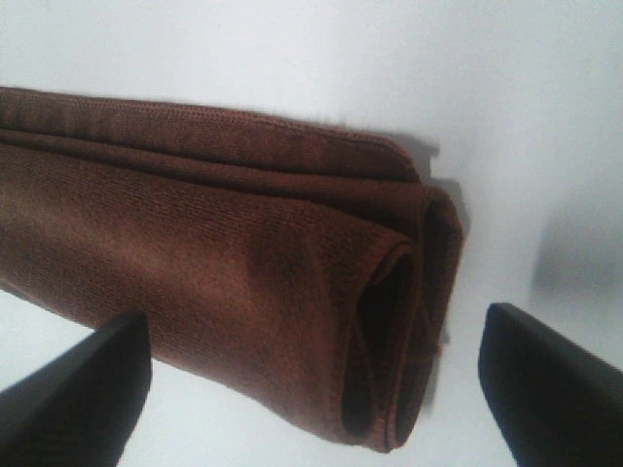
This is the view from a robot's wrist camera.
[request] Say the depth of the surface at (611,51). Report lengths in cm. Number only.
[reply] 12.9
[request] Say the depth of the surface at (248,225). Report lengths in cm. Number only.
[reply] 14.3
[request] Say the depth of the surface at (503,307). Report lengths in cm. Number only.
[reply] 11.4
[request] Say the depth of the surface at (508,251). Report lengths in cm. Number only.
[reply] 14.9
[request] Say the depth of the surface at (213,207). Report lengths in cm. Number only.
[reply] 15.2
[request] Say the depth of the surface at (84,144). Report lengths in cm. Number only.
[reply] 21.0
